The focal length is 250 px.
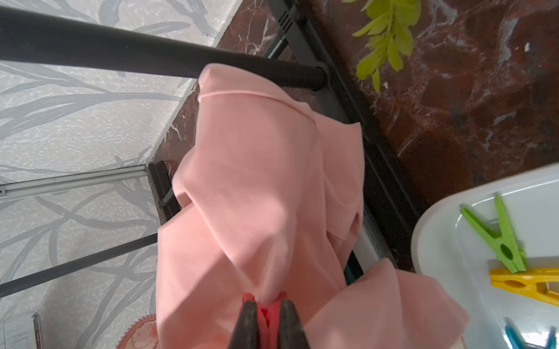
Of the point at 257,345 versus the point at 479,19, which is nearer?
the point at 257,345

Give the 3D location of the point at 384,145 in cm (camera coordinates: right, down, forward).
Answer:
(10.6, -2.9, 26.4)

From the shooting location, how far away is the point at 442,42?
23.1cm

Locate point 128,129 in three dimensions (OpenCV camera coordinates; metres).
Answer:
(-0.402, -0.113, 0.646)

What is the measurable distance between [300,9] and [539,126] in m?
0.24

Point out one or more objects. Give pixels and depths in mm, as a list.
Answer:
- yellow peg (541,285): 209 mm
- green peg (498,240): 217 mm

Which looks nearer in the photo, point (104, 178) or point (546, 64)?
point (546, 64)

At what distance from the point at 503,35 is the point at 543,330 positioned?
221mm

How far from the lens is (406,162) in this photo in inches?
10.56

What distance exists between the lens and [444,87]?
0.24 metres

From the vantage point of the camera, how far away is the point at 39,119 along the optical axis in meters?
0.49

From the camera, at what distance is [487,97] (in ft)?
0.71

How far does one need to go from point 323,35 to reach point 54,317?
87.7cm

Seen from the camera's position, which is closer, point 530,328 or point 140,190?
point 530,328

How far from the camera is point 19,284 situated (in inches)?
17.73

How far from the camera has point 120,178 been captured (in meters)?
0.82

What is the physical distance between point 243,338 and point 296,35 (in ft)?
0.95

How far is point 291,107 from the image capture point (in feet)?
0.46
